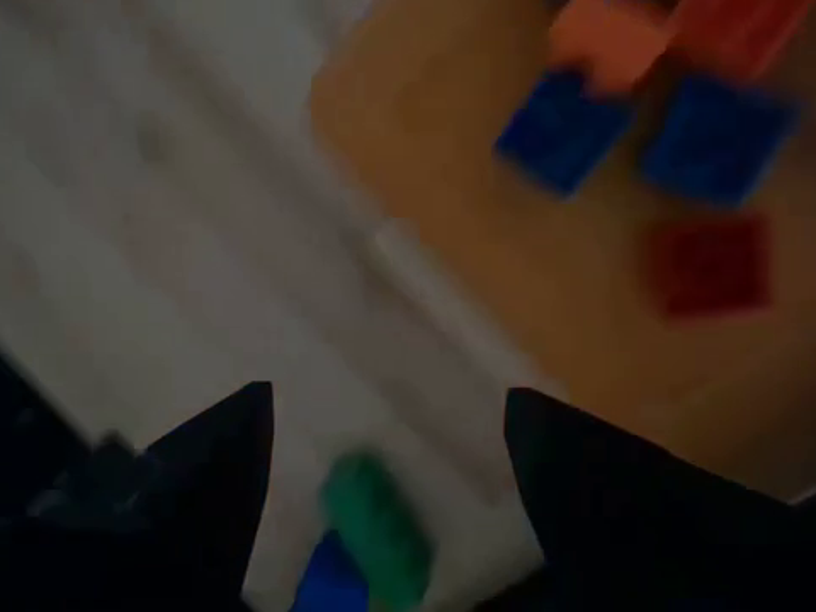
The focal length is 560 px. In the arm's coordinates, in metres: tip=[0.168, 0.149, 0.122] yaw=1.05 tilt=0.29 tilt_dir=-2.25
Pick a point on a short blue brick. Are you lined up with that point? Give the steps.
Short blue brick: pixel (563, 133)
Spot straight below the gripper: (460, 260)
Error right in the picture ≈ 0.032 m
Error up in the picture ≈ 0.051 m
Picture right, in the arm's axes = (cos(yaw), sin(yaw)) = (cos(1.05), sin(1.05)) = (0.498, 0.867)
Picture up, in the arm's axes = (-sin(yaw), cos(yaw)) = (-0.867, 0.498)
Move = error right × picture right + error up × picture up = 0.032 × (0.498, 0.867) + 0.051 × (-0.867, 0.498) = (-0.028, 0.053) m
New position = tip + move = (0.168, 0.149) + (-0.028, 0.053) = (0.140, 0.202) m
Length of the move = √((-0.028)² + 0.053²) = 0.060 m
Lined up (within 0.02 m)? 0.060 ≥ 0.02, so no
